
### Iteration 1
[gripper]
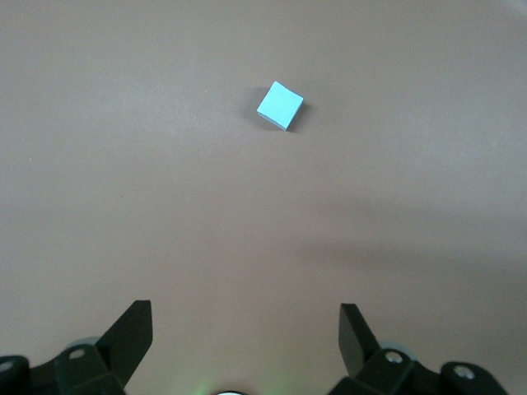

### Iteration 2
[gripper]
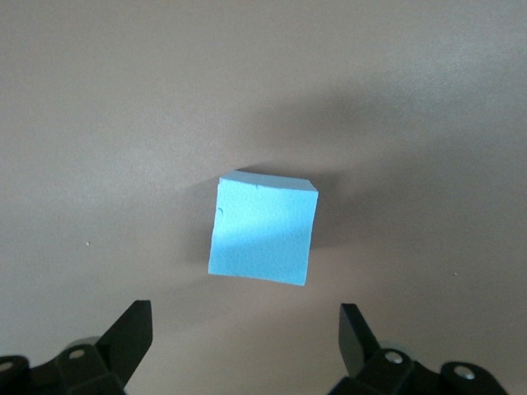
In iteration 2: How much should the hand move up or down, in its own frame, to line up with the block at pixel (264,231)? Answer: 4.3 centimetres up.
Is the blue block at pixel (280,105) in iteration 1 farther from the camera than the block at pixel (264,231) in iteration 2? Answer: Yes.
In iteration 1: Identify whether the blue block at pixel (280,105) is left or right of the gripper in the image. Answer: Right.
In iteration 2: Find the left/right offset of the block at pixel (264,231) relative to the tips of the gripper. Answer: 0.9 centimetres right.
